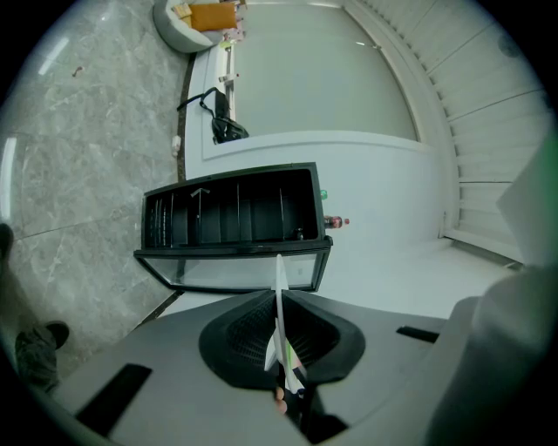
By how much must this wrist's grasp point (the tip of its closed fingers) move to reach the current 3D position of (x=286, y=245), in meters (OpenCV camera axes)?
(0.025, 0.034, 0.434)

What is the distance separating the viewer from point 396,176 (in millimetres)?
897

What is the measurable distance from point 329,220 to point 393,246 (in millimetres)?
787

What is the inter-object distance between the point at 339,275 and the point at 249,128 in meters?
1.447

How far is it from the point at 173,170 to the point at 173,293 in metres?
1.034

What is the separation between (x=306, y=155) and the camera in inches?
36.27

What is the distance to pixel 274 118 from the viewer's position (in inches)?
38.04

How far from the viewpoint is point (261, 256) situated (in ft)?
1.764

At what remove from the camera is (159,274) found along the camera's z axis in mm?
691

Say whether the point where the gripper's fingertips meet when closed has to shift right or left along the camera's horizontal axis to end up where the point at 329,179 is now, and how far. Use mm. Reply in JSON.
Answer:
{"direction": "right", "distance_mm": 374}

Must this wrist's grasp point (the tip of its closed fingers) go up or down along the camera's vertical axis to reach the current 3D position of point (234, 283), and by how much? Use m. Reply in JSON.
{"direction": "down", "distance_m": 0.309}

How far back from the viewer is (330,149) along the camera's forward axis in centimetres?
90.8

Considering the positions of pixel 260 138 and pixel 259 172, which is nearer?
pixel 259 172

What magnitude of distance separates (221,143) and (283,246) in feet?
3.225

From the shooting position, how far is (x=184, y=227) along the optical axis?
31.20 inches

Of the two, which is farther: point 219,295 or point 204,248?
point 219,295

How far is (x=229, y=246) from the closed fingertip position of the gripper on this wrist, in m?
0.502

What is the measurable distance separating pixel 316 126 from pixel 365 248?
109.6cm

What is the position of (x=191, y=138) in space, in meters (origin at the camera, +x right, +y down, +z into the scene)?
(-0.762, -0.757, 0.907)

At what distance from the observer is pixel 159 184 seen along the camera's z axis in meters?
0.791

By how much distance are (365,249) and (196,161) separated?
5.168 feet

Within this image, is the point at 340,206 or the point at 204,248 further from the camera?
the point at 340,206

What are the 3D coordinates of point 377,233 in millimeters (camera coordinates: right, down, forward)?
(801, 78, 927)

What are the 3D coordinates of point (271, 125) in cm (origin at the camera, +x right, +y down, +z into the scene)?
(-6.0, -84.8, 97.7)

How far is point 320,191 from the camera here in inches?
22.28
